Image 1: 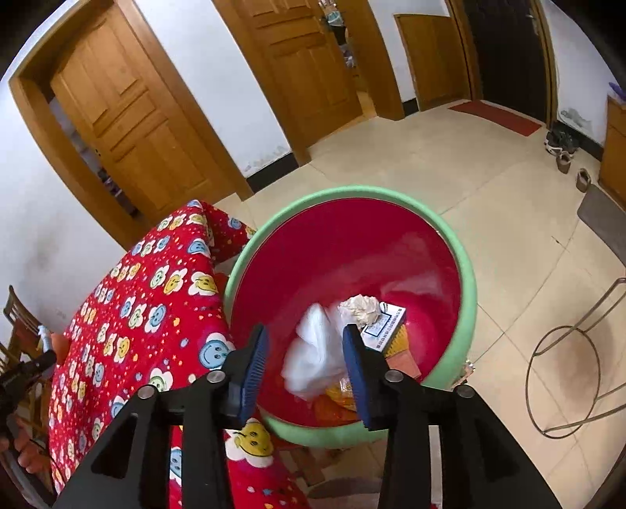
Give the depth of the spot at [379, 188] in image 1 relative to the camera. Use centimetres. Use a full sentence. The spot at [379, 188] in image 1 lies at roughly 22.4 cm from the camera.
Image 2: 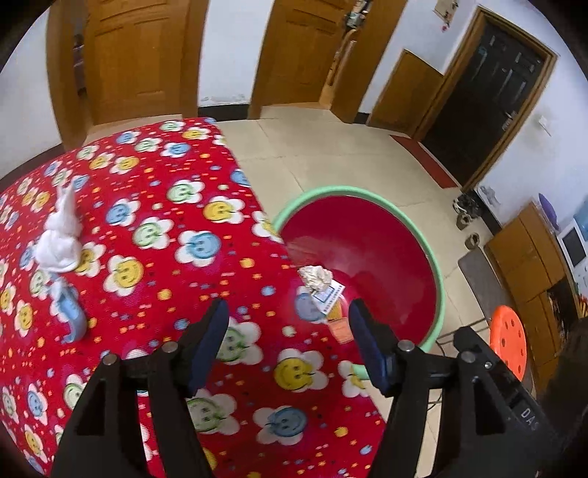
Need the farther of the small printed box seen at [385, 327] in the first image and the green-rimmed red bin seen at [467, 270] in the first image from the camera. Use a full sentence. As for the small printed box seen at [385, 327] in the first image and the green-rimmed red bin seen at [467, 270] in the first image, the farther away is the small printed box.
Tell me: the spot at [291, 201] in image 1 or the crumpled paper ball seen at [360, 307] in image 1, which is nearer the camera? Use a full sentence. From the camera's viewpoint, the closer of the spot at [291, 201] in image 1 and the crumpled paper ball seen at [360, 307] in image 1 is the crumpled paper ball seen at [360, 307] in image 1.
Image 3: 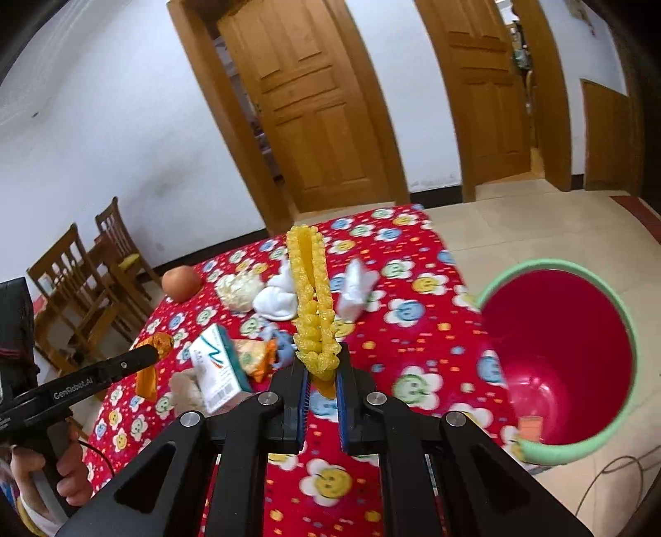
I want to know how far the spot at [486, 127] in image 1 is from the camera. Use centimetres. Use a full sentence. The distance between the lens and the spot at [486, 127] in image 1 is 114.2 cm.
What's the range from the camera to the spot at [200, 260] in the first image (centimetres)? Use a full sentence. The estimated depth of the spot at [200, 260] in the first image from the camera is 25.6 cm.
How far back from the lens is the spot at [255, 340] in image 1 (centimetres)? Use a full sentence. The spot at [255, 340] in image 1 sits 10.2 cm from the camera.
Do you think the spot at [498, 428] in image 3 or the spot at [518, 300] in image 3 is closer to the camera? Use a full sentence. Checking the spot at [498, 428] in image 3 against the spot at [518, 300] in image 3, the one with less depth is the spot at [498, 428] in image 3.
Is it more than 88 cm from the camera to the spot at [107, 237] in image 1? Yep
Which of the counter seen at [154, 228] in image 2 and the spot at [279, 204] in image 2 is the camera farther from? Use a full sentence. In terms of distance to the camera, between the counter seen at [154, 228] in image 2 and the spot at [279, 204] in image 2 the larger belongs to the spot at [279, 204] in image 2.
